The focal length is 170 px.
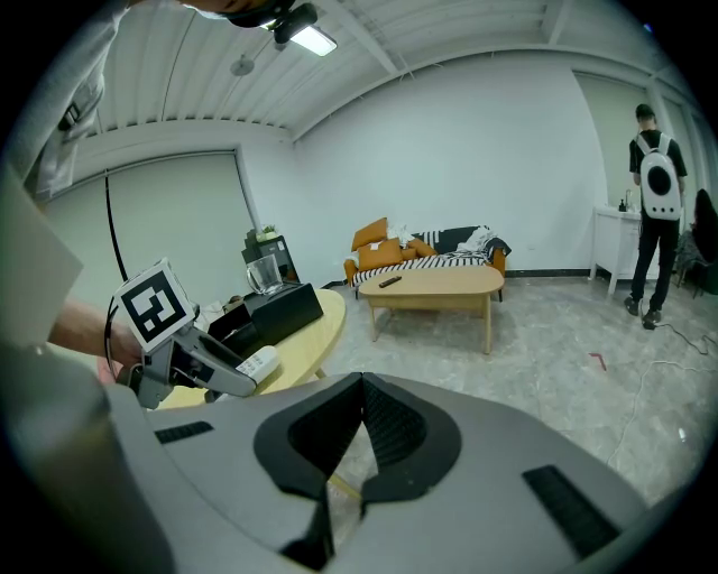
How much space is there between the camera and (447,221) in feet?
6.095

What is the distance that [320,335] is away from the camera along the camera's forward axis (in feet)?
1.005

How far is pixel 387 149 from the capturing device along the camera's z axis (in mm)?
1802

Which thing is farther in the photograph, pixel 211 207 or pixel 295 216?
pixel 295 216

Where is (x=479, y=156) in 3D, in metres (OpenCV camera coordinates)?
(1.294, -1.463, 1.353)

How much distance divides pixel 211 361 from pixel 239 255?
241.5 cm

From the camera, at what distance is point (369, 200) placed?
2.223 metres

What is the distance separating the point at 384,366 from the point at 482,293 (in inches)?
30.40

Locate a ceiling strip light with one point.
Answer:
[313, 38]

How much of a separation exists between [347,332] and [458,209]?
186.4 cm

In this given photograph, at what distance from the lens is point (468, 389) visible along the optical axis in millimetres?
760

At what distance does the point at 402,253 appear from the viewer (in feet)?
6.432

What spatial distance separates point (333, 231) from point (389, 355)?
7.299 ft

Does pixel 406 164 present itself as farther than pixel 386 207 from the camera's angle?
No

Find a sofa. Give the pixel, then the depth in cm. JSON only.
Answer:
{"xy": [422, 250], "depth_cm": 193.0}

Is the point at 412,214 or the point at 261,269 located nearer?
the point at 261,269

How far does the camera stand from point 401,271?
4.706ft

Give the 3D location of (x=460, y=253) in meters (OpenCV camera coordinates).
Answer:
(1.024, -0.370, 1.597)

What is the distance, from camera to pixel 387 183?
6.576 ft
